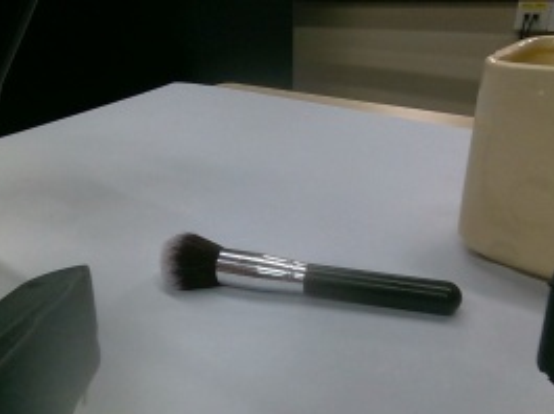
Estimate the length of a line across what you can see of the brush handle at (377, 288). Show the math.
True span ≈ 7.9 cm
Edge pixels: (304, 278), (461, 300)
Span in pixels = √((461 − 304)² + (300 − 278)²) = 159 px
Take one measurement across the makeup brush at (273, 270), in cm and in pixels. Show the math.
True span ≈ 15.7 cm
Edge pixels: (164, 260), (457, 288)
Span in pixels = √((457 − 164)² + (288 − 260)²) = 294 px
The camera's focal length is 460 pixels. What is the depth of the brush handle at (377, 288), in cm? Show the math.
Depth = focal length × true span / span in pixels = 460 × 7.9 / 159 = 22.9 cm
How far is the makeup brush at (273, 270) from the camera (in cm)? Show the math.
Depth = focal length × true span / span in pixels = 460 × 15.7 / 294 = 24.6 cm
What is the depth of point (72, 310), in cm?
7.9
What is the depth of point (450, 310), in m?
0.224
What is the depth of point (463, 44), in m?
1.393
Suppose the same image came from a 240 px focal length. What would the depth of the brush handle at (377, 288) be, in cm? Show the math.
Depth = focal length × true span / span in pixels = 240 × 7.9 / 159 = 11.9 cm
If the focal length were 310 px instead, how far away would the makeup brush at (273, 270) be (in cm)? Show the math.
Depth = focal length × true span / span in pixels = 310 × 15.7 / 294 = 16.6 cm
